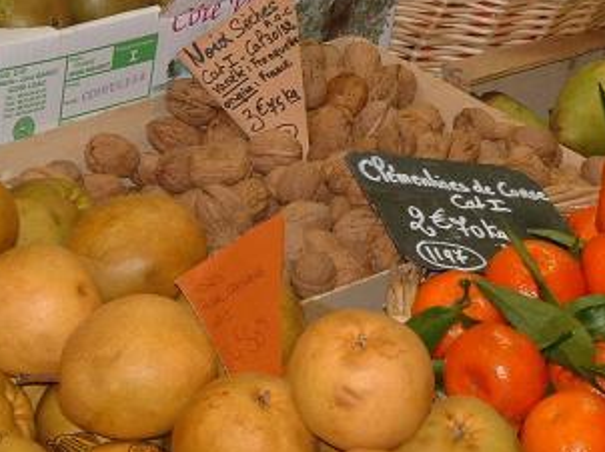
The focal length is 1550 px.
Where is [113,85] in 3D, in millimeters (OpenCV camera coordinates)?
(-304, -226, 2483)

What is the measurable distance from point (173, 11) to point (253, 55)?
158mm

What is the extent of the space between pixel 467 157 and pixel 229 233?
1.40ft

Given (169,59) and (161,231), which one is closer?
(161,231)

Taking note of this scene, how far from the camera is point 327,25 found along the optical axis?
2742 mm

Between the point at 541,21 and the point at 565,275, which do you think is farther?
the point at 541,21

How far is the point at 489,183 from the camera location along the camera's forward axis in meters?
2.32

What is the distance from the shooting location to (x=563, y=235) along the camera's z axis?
222 centimetres

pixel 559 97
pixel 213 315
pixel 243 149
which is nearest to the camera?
pixel 213 315

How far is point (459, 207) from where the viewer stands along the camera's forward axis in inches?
89.4

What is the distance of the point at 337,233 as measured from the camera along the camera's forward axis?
2310mm

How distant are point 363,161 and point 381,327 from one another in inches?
24.6

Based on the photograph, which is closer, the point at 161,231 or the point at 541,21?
the point at 161,231

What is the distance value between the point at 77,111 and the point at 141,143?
0.40 feet

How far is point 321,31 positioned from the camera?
274 centimetres

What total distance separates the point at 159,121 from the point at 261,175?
0.64 feet

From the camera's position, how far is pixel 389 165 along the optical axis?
2.29 meters

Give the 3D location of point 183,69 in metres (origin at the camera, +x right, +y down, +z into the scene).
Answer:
(-0.20, -0.26, 2.55)

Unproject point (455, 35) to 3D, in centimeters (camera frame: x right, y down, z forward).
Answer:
(30, -37, 297)

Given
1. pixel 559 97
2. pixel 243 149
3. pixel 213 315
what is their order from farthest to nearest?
pixel 559 97 → pixel 243 149 → pixel 213 315

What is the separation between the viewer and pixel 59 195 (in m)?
2.15

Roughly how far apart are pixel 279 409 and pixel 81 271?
0.34 metres

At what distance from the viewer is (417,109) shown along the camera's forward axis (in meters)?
2.60
